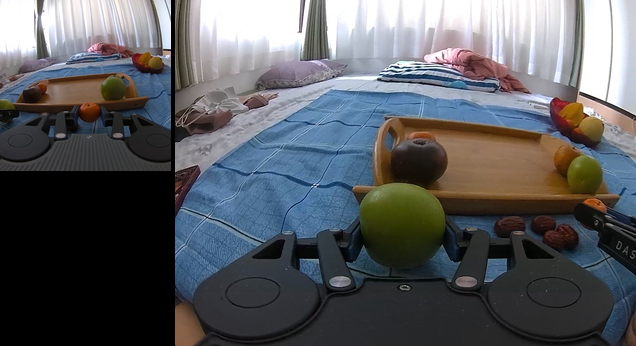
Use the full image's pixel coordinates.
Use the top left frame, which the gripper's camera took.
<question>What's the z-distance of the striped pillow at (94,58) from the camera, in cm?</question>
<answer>118.6 cm</answer>
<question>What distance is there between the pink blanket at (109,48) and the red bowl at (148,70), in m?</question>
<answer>0.809 m</answer>
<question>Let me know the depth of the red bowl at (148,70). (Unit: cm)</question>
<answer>44.9 cm</answer>
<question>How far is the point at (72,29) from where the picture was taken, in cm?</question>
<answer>160.5 cm</answer>
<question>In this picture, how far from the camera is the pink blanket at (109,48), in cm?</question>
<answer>115.9 cm</answer>
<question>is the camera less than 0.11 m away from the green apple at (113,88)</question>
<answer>no</answer>
